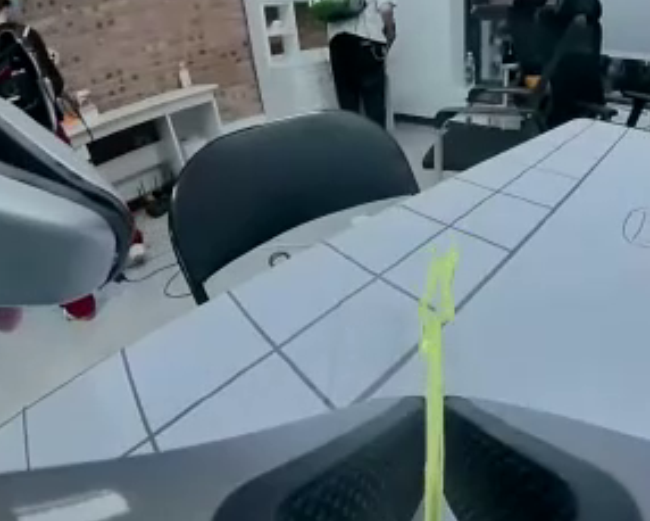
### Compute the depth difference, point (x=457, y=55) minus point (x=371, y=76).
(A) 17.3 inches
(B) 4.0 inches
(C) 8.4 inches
A

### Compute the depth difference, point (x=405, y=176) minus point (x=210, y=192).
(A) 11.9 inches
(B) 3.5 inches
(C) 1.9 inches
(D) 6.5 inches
B

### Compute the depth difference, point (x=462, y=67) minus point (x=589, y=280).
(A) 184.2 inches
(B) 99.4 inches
B

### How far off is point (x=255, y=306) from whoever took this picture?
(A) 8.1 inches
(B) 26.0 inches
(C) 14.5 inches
A

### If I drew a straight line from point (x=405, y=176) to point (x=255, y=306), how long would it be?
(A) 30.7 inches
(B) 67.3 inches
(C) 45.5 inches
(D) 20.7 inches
D

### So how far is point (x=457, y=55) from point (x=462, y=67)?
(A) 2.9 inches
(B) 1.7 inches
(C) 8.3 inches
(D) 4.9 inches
D

